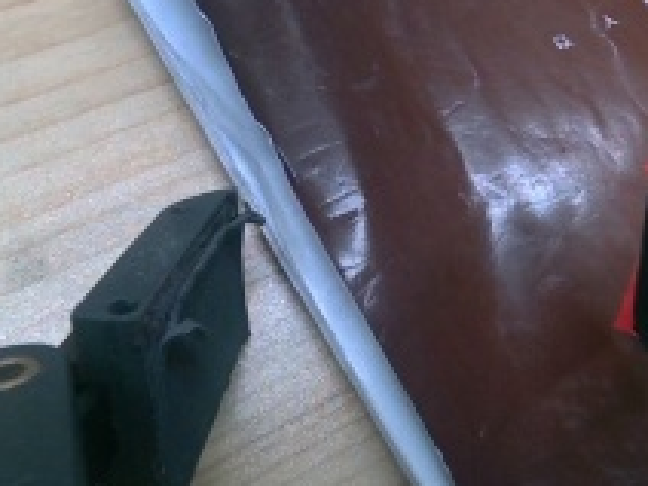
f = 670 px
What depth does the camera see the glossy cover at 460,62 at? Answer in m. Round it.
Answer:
0.12 meters
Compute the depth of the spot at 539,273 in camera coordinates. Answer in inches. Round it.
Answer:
4 inches
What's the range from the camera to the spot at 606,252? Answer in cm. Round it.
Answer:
10 centimeters
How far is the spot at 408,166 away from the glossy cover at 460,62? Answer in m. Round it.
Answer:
0.03 meters
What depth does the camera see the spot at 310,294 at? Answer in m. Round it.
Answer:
0.11 meters
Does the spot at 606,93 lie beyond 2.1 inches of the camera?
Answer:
Yes
